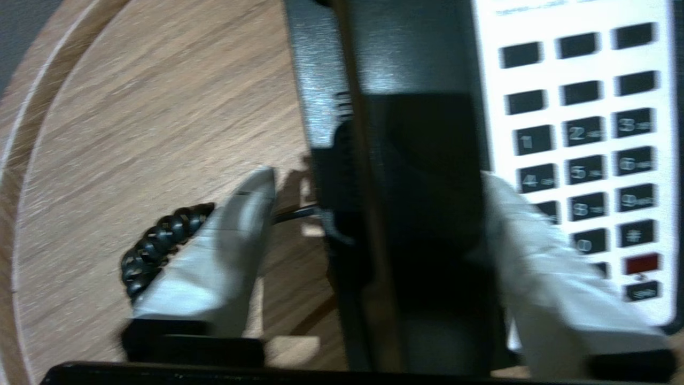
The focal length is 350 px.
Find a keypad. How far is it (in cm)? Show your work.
Pixel: (582, 139)
Edge pixels: (565, 134), (602, 128)
Span in the image = √((602 − 565)² + (134 − 128)²) = 37 px
Physical span ≈ 1.5 cm
Depth = focal length × physical span ÷ span in the image = 350 × 1.5 ÷ 37 = 14.2 cm
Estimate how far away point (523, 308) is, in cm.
6.6
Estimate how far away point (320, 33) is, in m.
0.133
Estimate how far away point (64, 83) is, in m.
0.179
